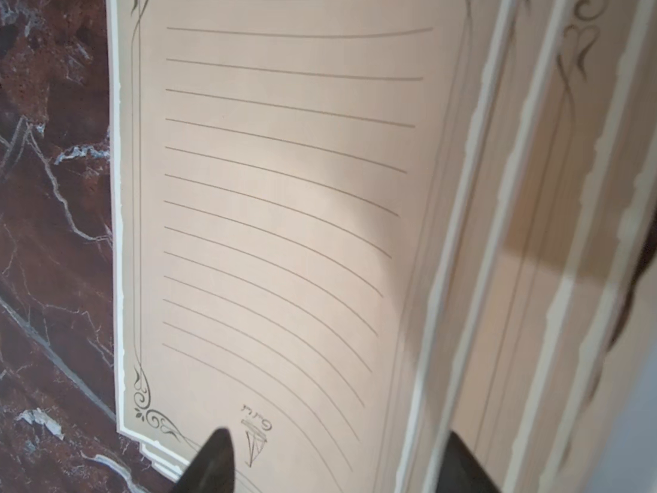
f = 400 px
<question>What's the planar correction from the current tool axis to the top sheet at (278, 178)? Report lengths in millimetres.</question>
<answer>left by 22 millimetres; up by 28 millimetres</answer>
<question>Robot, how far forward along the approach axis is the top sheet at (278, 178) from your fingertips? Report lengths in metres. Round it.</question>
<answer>0.09 metres</answer>
